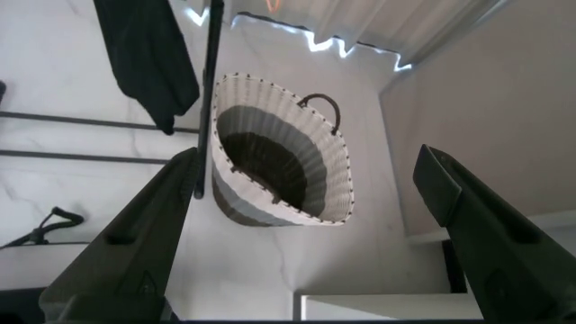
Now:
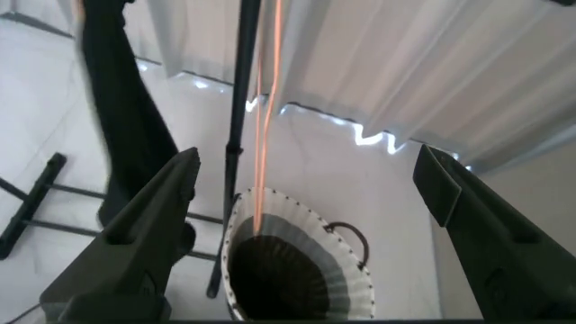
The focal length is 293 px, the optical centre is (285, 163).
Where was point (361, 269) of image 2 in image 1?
[334, 134]
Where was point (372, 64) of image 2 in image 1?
out of view
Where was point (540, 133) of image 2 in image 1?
[466, 22]
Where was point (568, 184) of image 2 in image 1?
[488, 52]
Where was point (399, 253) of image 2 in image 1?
[358, 142]
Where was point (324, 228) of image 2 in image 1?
[298, 104]
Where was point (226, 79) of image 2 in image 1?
out of view
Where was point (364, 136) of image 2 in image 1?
[316, 42]
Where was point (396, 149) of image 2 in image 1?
[346, 53]
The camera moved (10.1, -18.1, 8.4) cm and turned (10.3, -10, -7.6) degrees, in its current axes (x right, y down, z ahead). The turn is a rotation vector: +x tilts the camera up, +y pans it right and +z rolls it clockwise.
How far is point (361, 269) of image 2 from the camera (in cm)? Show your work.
Match in image 1: (334, 134)
Lens distortion: small
Without the rotation = (334, 134) rotated by (-10.3, 10, 7.6) degrees = (389, 197)
Parallax in y = 197 − 269 = -72 px
Pixels from centre = 197 − 163 = 34 px
Depth = (focal length × move down − pixels from centre × move ahead) ÷ parallax = (293 × (-18.1) − 34 × 8.4) ÷ (-72) = (-5303.3 − 285.6) ÷ (-72) = -5588.9 ÷ (-72) = 77.6 cm
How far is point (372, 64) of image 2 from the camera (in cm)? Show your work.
Match in image 1: out of view, so can't triangulate
Estimated depth ≈ 123.3 cm
